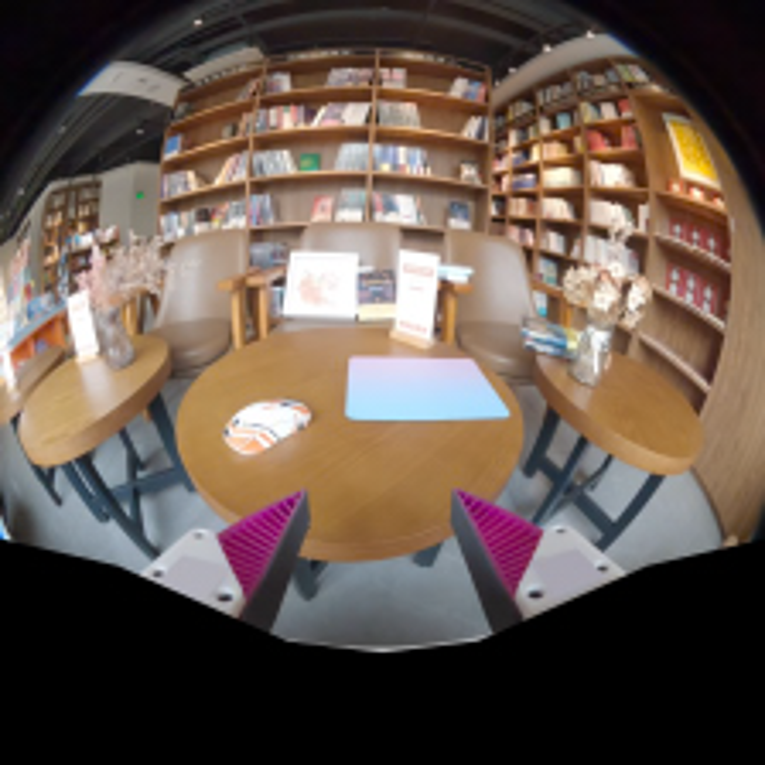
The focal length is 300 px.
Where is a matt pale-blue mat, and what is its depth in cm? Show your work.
Position in the image: (425, 391)
Edge pixels: (346, 387), (490, 387)
Size in the image = 490 - 346 = 144 px
Actual size ~ 26.2 cm
Depth = focal length * actual size / size in the image = 300 * 26.2 / 144 = 54.6 cm
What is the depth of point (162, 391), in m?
1.34
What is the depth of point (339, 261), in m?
1.15
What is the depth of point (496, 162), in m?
3.09
